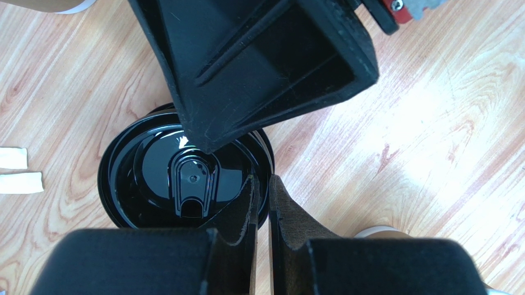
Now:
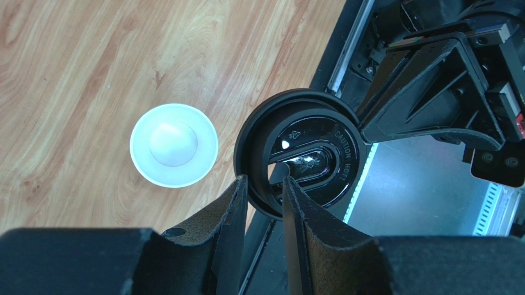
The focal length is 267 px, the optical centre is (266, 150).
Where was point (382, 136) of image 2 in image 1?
moved
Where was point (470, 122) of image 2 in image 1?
out of view
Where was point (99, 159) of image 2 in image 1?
hidden
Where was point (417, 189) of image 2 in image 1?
out of view
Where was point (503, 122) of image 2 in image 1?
out of view
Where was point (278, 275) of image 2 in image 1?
out of view
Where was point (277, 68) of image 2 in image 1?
out of view
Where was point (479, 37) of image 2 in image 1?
out of view
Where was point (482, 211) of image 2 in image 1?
out of view
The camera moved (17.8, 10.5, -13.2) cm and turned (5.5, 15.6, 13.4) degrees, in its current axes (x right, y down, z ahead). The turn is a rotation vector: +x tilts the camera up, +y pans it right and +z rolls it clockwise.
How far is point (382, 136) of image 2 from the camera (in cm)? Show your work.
Match in image 1: it moved, so can't triangulate
Depth ≈ 17.7 cm
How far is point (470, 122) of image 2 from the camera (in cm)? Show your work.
Match in image 1: out of view, so can't triangulate
Depth ≈ 18.9 cm
